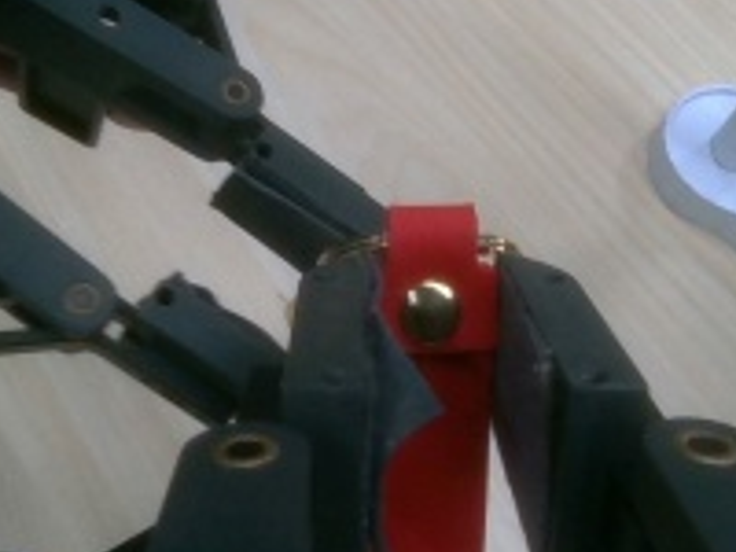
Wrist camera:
**Which is further off, the point at (x=71, y=156) or the red strap at pixel (x=428, y=528)? Answer in JSON.**
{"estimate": "point at (x=71, y=156)"}

**Say the depth of the point at (x=196, y=68). Answer in cm. Roughly is fine. Answer in JSON.**
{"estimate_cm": 14}

**Given 13 centimetres, is the point at (x=454, y=115) nearer the camera than that? Answer in JSON.**
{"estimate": false}

